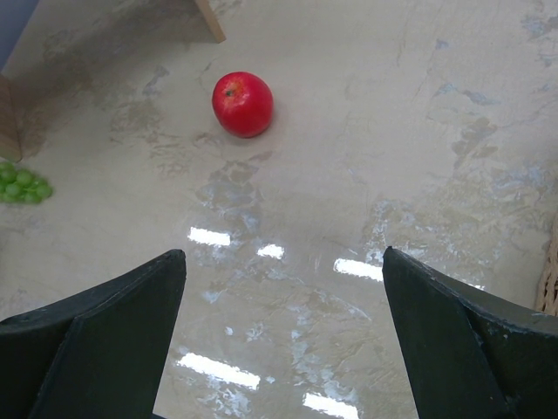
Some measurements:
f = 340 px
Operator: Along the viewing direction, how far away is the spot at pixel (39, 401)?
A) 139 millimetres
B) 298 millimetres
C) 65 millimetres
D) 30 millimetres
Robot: C
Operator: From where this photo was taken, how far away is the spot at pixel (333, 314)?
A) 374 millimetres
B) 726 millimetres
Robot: A
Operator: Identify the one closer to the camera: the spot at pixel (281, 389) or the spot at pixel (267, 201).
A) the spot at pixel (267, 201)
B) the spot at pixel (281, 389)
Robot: B
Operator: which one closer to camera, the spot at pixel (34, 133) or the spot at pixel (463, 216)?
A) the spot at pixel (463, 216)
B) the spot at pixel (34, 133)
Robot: A
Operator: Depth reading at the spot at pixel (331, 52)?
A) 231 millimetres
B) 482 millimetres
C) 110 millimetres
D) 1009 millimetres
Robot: B
